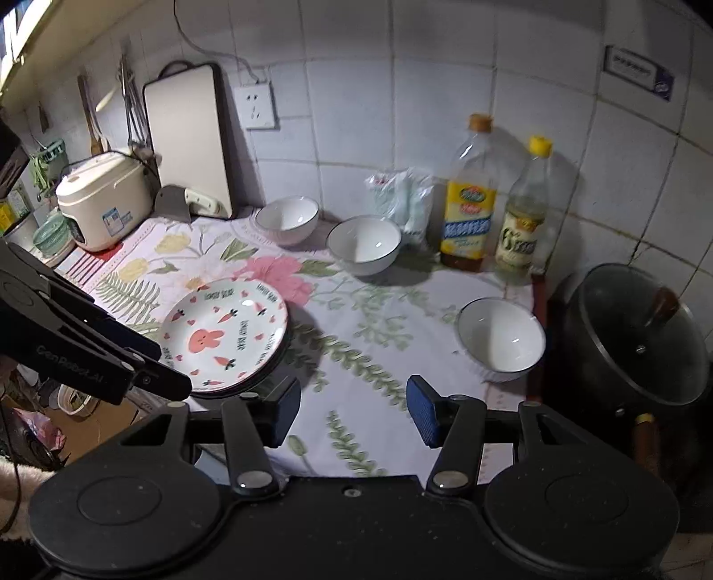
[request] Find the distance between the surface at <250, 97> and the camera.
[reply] ~52.2 centimetres
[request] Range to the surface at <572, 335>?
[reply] ~36.6 centimetres
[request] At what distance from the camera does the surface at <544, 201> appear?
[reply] ~41.2 centimetres
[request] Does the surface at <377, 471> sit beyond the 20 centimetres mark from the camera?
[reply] yes
